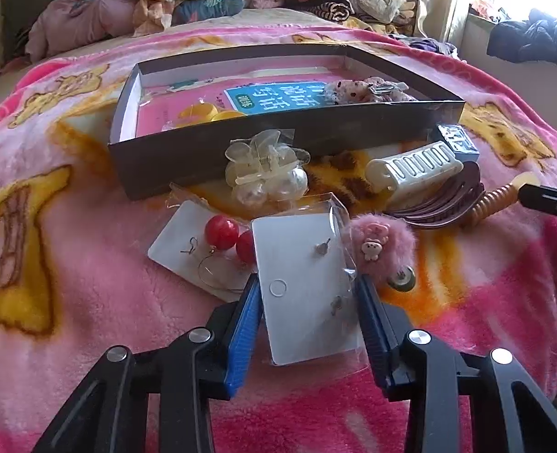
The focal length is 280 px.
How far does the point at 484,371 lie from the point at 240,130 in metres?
0.161

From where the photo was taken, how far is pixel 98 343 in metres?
0.104

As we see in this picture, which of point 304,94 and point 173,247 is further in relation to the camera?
point 304,94

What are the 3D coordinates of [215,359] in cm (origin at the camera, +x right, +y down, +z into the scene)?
(-1.9, 3.9, 7.5)

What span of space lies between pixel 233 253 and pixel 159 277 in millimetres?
39

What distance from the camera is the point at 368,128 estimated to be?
0.634ft

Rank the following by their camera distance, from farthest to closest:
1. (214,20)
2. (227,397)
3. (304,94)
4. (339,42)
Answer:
(214,20)
(339,42)
(304,94)
(227,397)

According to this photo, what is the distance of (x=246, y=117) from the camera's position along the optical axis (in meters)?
0.153

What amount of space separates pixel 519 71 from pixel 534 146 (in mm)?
1422

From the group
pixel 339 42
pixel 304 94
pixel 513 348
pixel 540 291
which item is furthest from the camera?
pixel 339 42

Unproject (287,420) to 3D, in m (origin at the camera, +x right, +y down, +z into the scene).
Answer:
(0.001, 0.077, 0.094)

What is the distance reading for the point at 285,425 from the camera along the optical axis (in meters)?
0.092

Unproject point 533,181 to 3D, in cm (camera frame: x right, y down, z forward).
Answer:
(21.3, -3.6, 16.4)

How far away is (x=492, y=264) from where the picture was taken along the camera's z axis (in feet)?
0.477

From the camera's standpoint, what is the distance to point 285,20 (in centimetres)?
87.2

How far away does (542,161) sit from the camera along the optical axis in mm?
249

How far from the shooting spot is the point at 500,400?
4.3 cm

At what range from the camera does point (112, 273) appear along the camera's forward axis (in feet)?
0.416

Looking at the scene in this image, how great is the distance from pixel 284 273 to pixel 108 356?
7.3 cm

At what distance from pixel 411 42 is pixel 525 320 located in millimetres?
1639

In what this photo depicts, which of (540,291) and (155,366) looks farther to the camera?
(540,291)

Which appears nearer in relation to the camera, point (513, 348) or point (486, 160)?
point (513, 348)

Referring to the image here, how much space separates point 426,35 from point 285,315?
6.685 ft
